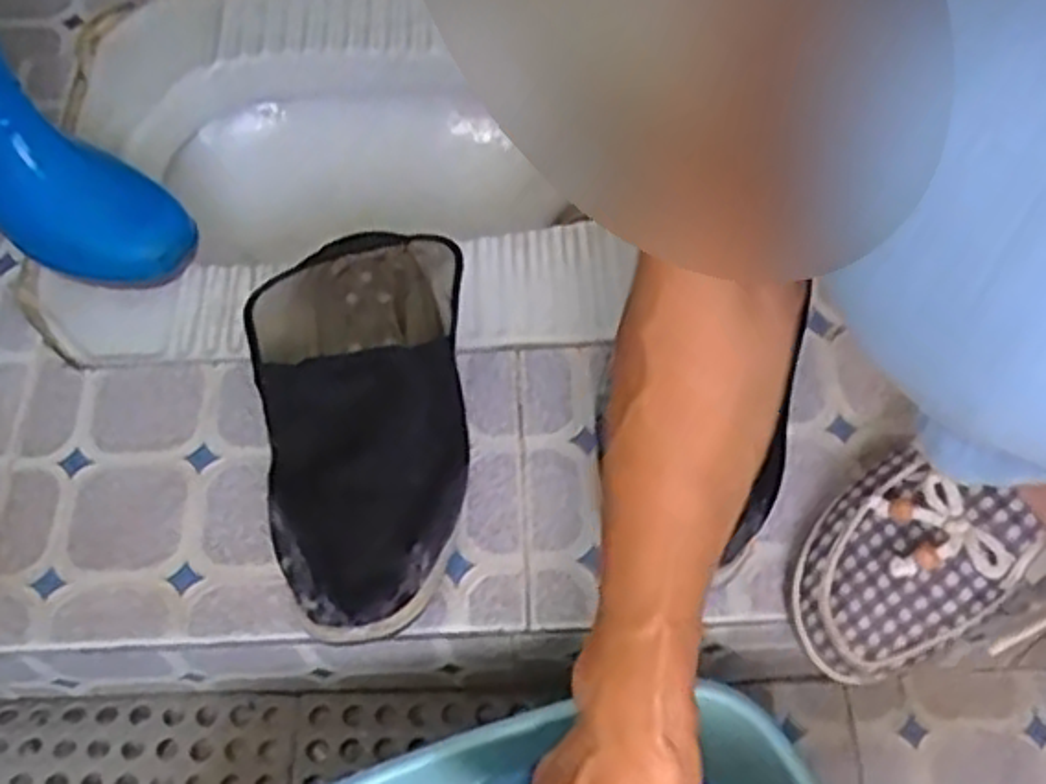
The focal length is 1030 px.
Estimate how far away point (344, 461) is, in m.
0.55
